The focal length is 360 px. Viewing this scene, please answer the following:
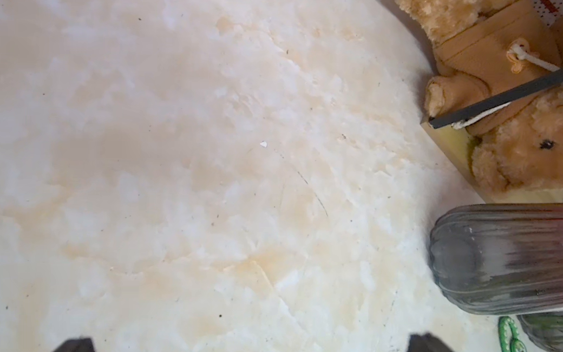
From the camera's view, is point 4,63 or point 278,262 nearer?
point 4,63

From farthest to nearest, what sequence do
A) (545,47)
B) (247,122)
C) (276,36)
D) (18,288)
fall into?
(545,47) > (276,36) > (247,122) > (18,288)

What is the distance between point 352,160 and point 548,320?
0.940ft

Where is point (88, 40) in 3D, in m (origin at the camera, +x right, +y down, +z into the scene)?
(-0.145, -0.095, 0.255)

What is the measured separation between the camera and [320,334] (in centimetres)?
31.3

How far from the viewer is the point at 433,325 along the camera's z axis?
389 millimetres

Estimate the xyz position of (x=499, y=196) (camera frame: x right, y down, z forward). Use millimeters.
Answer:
(255, 21, 459)

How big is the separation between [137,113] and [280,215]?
5.53 inches

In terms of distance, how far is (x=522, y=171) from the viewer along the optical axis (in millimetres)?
440

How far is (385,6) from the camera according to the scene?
0.48 m

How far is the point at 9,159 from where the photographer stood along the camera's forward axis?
21.3 centimetres

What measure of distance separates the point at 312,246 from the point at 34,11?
27.6cm

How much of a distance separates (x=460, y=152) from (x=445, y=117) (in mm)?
66

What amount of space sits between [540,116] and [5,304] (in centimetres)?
50.0

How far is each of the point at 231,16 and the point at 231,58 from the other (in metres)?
0.04

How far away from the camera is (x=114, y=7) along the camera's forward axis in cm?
27.2

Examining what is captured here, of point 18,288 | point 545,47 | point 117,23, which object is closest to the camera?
point 18,288

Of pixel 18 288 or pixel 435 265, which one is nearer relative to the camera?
pixel 18 288

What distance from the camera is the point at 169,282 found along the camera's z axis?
25.3cm

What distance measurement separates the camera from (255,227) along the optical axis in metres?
0.30

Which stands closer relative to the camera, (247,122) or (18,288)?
(18,288)

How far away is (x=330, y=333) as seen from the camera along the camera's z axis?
319 millimetres

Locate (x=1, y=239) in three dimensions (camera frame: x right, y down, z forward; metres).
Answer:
(-0.165, 0.035, 0.203)
